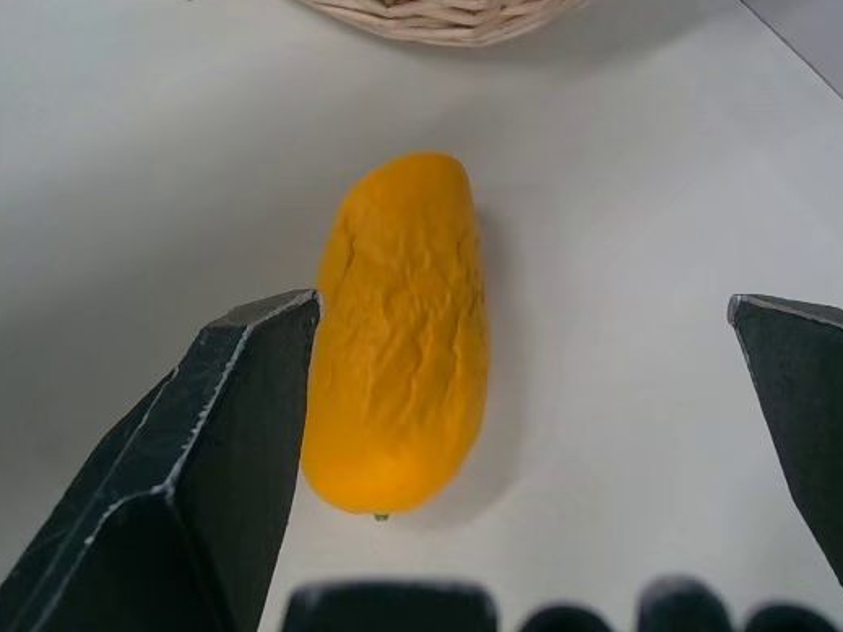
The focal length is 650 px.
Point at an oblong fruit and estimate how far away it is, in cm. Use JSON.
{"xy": [402, 356], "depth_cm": 17.2}
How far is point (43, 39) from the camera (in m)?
0.25
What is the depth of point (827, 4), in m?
0.33
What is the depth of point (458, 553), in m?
0.20
